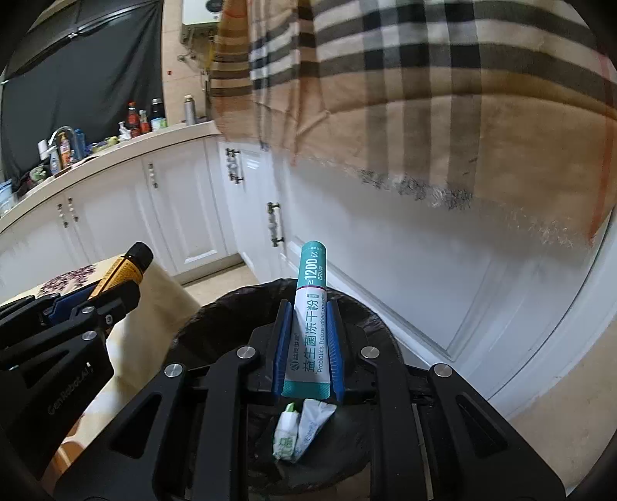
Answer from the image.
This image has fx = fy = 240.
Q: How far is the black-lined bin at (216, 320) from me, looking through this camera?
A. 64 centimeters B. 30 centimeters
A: B
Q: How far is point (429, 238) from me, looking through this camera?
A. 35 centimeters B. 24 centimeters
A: B
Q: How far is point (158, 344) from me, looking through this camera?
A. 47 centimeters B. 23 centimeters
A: B
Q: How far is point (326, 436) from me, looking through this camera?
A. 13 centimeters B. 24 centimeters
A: B
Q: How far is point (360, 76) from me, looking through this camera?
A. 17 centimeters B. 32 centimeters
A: A
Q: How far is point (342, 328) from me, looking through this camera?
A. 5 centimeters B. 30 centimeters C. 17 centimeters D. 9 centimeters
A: D
